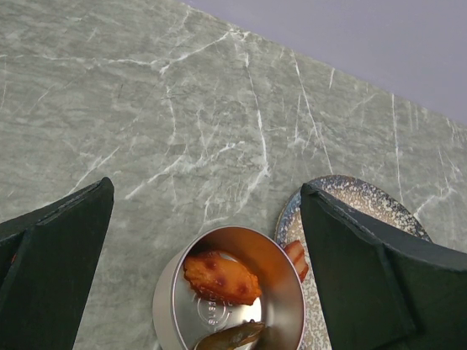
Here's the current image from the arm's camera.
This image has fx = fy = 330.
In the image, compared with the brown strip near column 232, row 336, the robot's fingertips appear higher.
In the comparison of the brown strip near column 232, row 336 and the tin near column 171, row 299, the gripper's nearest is the tin.
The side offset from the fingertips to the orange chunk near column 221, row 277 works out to 0.9 cm right.
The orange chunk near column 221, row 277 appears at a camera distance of 29.2 cm.
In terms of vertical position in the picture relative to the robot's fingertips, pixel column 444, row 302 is further down.
